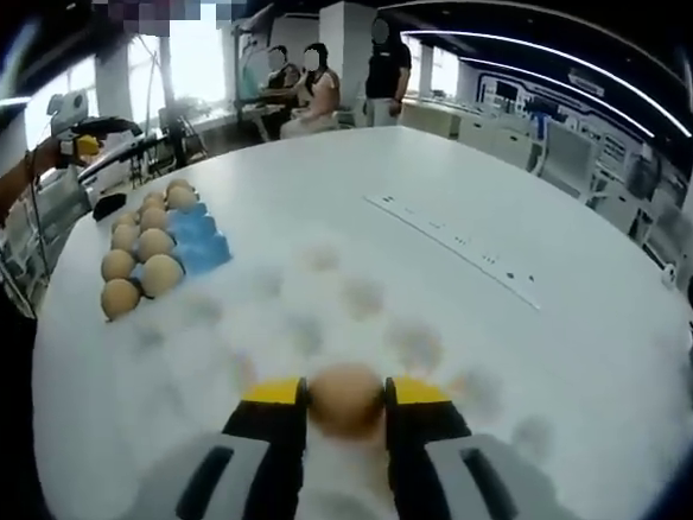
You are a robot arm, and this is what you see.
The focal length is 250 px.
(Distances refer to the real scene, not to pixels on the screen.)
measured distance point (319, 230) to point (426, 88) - 6686 mm
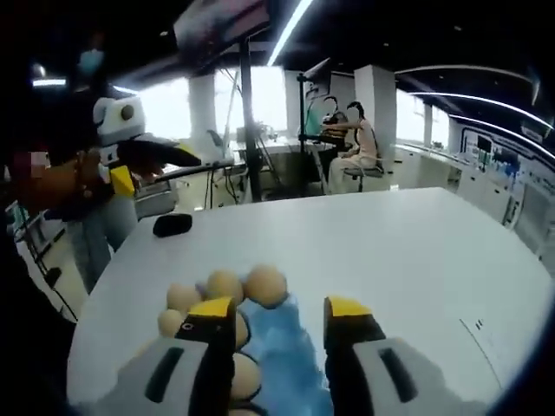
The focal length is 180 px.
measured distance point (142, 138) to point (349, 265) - 365 mm
